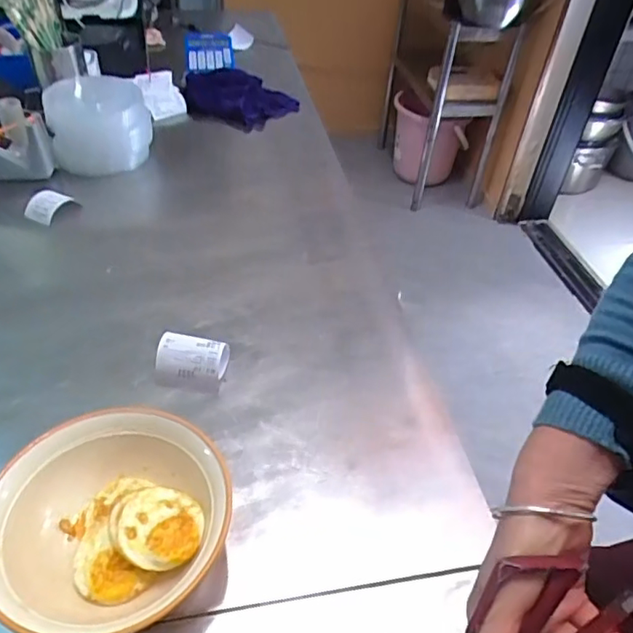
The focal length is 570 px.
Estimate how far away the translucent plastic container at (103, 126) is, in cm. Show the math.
Edges: (46, 126), (152, 126)
Physical span ~ 19.6 cm
Span in pixels = 152 - 46 = 106 px
Distance = focal length * physical span / span in pixels = 570 * 19.6 / 106 = 105.4 cm
